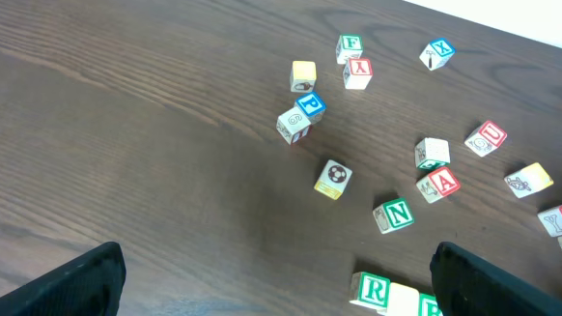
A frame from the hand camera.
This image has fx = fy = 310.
Does a move to the right take the gripper away from the plain-sided block near (431, 149)? Answer: no
Are the gripper's fingertips right or left of the pale block near (561, 217) from this viewpoint? Answer: left
is the pale wooden cube near (529, 180) on the right or left of the robot hand in this shot? Answer: right
is the plain-sided block near (431, 149) down or up from the pale block near (561, 217) in the frame Answer: up
